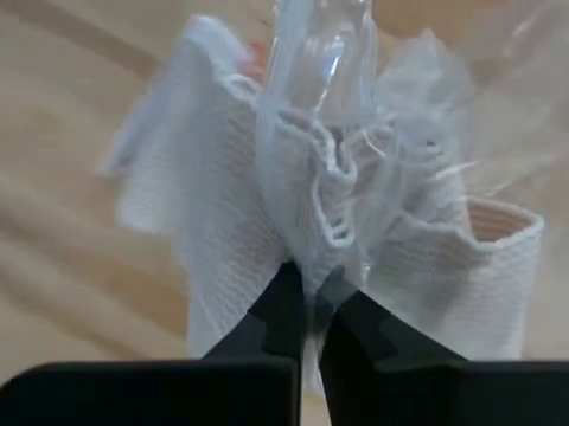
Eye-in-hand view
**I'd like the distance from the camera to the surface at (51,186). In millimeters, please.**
around 175 millimeters

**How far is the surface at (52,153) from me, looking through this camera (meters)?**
around 0.166 meters

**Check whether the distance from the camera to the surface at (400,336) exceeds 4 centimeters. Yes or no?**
yes

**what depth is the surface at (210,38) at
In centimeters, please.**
around 12.5 centimeters

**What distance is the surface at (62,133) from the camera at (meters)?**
around 0.161 meters

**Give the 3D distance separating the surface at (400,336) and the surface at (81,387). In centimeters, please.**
around 5.0 centimeters

